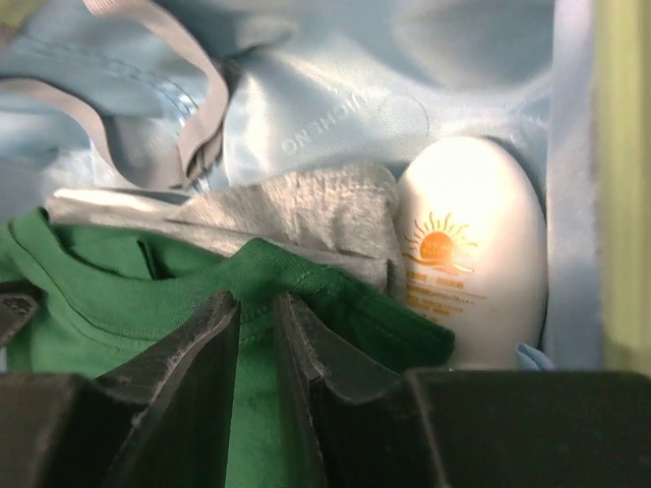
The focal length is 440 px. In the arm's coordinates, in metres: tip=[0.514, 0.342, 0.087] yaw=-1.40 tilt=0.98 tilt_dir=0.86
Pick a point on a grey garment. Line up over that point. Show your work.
Grey garment: at (314, 214)
Where the gripper would land: (255, 297)
Offset right in the image ≈ 0.004 m
Offset up in the image ≈ 0.027 m
Image right, in the arm's axes = (cos(yaw), sin(yaw)) = (cos(-1.40), sin(-1.40)) = (0.170, -0.985)
Image up, in the arm's axes = (-sin(yaw), cos(yaw)) = (0.985, 0.170)
Move = offset right * image right + offset up * image up = 0.004 * (0.170, -0.985) + 0.027 * (0.985, 0.170) = (0.027, 0.001) m
Target = tip + move = (0.514, 0.342) + (0.027, 0.001) = (0.541, 0.343) m
Distance to move = sqrt(0.027^2 + 0.001^2) = 0.027 m
Lined up already (within 0.02 m)? 0.027 >= 0.02, so no
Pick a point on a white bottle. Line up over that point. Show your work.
White bottle: at (467, 254)
Where the gripper would land: (255, 297)
Offset right in the image ≈ 0.055 m
Offset up in the image ≈ 0.016 m
Image right, in the arm's axes = (cos(yaw), sin(yaw)) = (cos(-1.40), sin(-1.40)) = (0.170, -0.985)
Image up, in the arm's axes = (-sin(yaw), cos(yaw)) = (0.985, 0.170)
Move = offset right * image right + offset up * image up = 0.055 * (0.170, -0.985) + 0.016 * (0.985, 0.170) = (0.025, -0.051) m
Target = tip + move = (0.514, 0.342) + (0.025, -0.051) = (0.539, 0.291) m
Distance to move = sqrt(0.025^2 + (-0.051)^2) = 0.057 m
Lined up already (within 0.02 m)? 0.057 >= 0.02, so no
